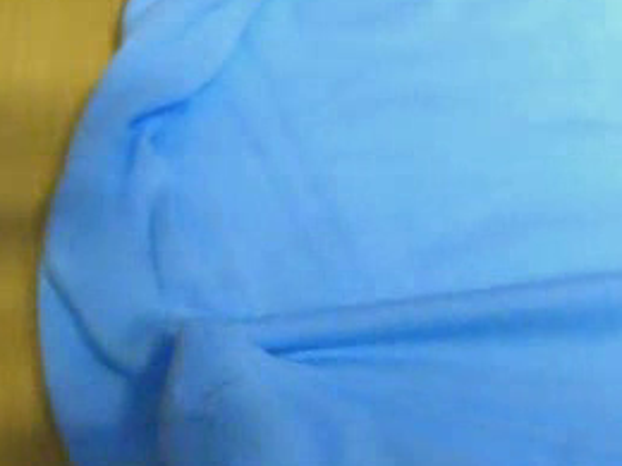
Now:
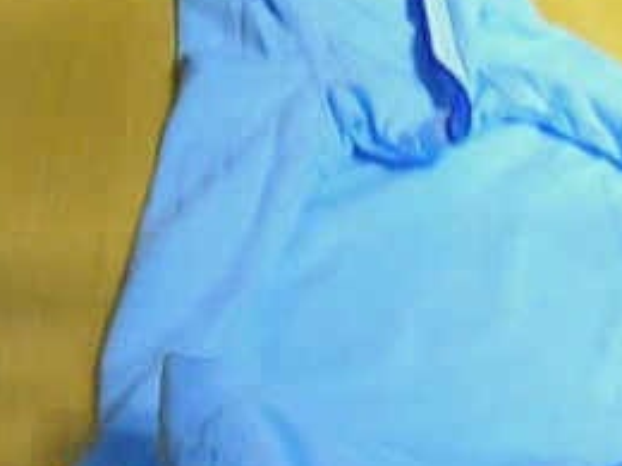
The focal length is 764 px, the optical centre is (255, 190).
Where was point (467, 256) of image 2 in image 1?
out of view
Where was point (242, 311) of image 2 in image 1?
out of view
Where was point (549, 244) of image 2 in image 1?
out of view
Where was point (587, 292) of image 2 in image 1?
out of view
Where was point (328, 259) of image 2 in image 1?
out of view
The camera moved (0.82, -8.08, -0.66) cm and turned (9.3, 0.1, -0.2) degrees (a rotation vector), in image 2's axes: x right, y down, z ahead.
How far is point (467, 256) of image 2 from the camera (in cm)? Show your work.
In image 1: out of view, so can't triangulate
Estimated depth: about 25.7 cm
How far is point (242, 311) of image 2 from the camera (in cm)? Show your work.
In image 1: out of view, so can't triangulate
Estimated depth: about 23.8 cm
